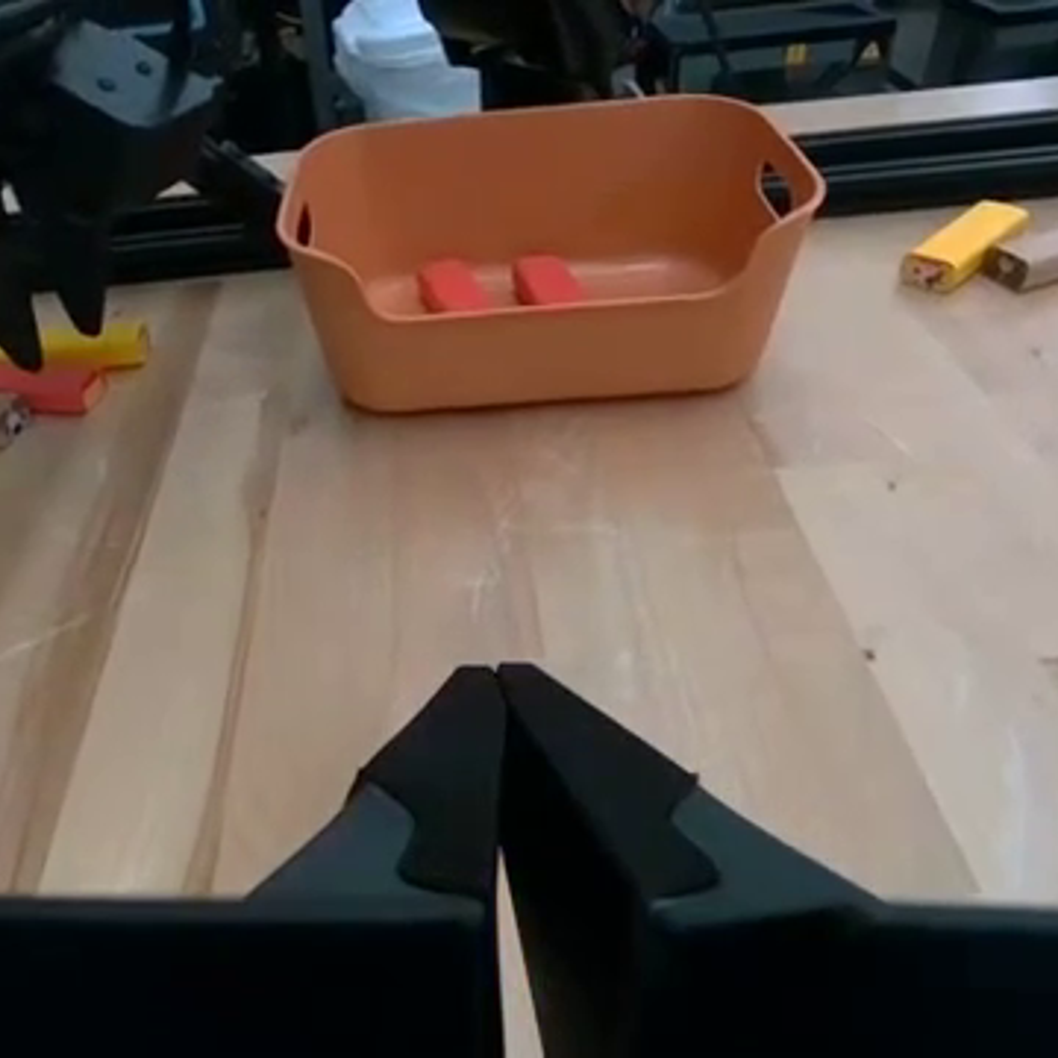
**Reading this photo right to left, which comes first, the red block at (63, 392) or the yellow block at (944, 263)?**
the yellow block

**To crop away whatever lies beyond the yellow block at (944, 263), on the side opposite the red block at (63, 392), which edge of the image would you trim, right or left?**
right

